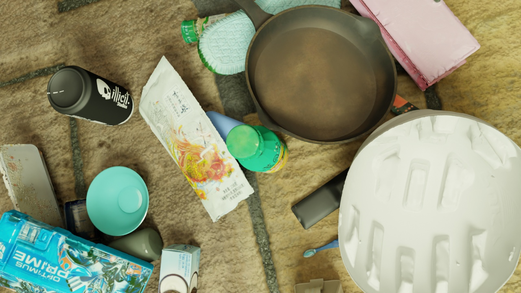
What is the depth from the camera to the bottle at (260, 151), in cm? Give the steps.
Edges: (227, 149), (288, 149)
Physical span parallel to the image plane ≈ 9.0 cm
Span in pixels = 288 - 227 = 61 px
Focal length ≈ 370 px
Depth = focal length · physical span / span in pixels = 370 · 9.0 / 61 = 54.6 cm
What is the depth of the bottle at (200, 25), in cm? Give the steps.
Edges: (181, 22), (232, 13)
Physical span parallel to the image plane ≈ 9.3 cm
Span in pixels = √((232 - 181)² + (22 - 13)²) = 52 px
Depth = focal length · physical span / span in pixels = 370 · 9.3 / 52 = 66.2 cm
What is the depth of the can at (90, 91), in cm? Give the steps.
Edges: (48, 83), (133, 109)
Physical span parallel to the image plane ≈ 15.7 cm
Span in pixels = √((133 - 48)² + (109 - 83)²) = 89 px
Depth = focal length · physical span / span in pixels = 370 · 15.7 / 89 = 65.3 cm
